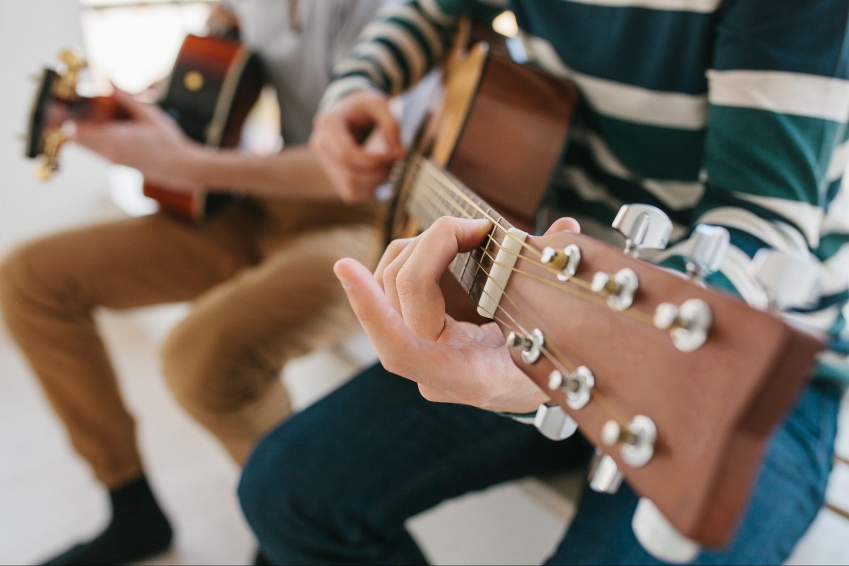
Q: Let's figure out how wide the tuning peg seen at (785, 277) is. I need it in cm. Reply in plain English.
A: A gripper closing on the tuning peg seen at (785, 277) needs an opening of about 2.2 cm.
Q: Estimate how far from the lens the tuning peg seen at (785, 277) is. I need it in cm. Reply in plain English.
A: The tuning peg seen at (785, 277) is at a depth of 22.7 cm.
